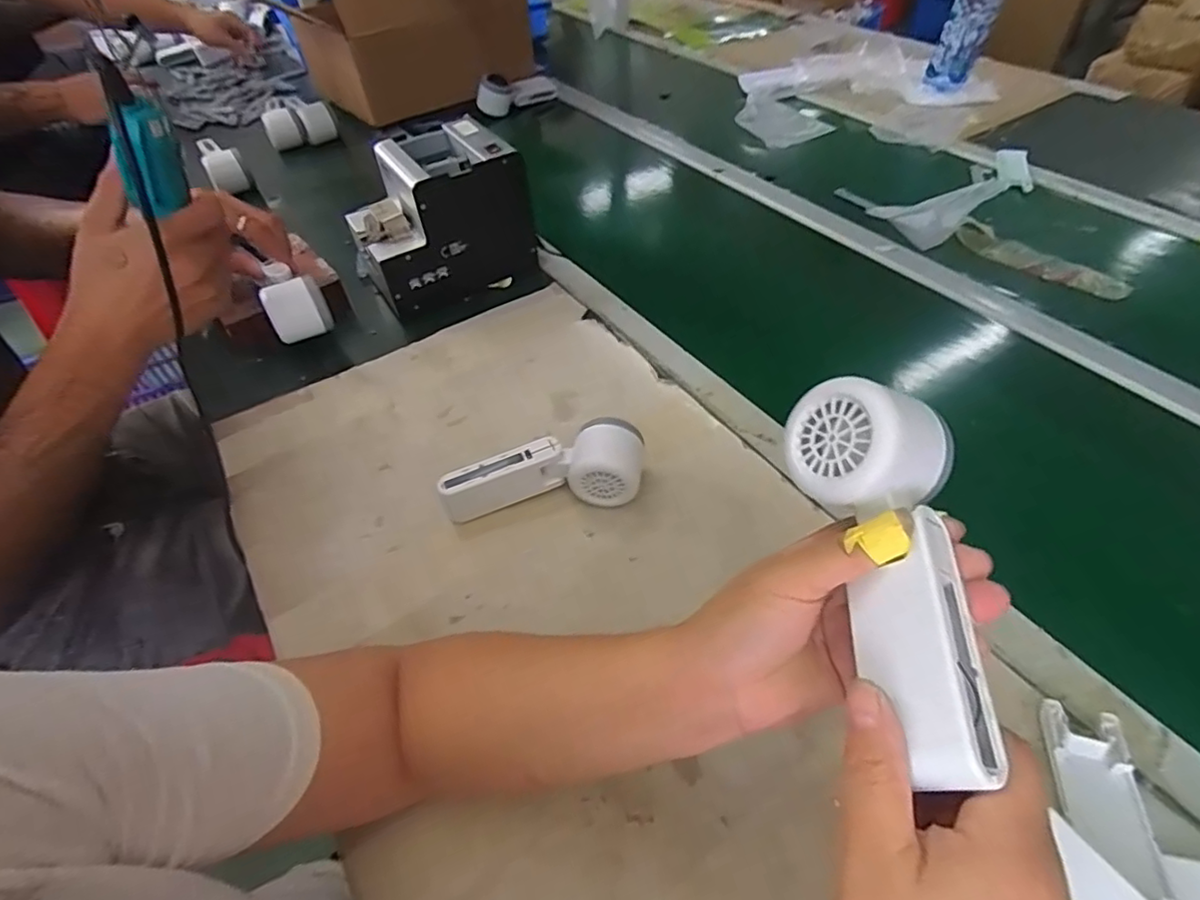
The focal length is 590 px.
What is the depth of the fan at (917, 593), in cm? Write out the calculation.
Edges: (854, 375), (925, 790)
Physical size ≈ 18.3 cm
Apparent size = √((925 − 854)² + (790 − 375)²) = 421 px
Depth = focal length × physical size / apparent size = 590 × 18.3 / 421 = 25.6 cm
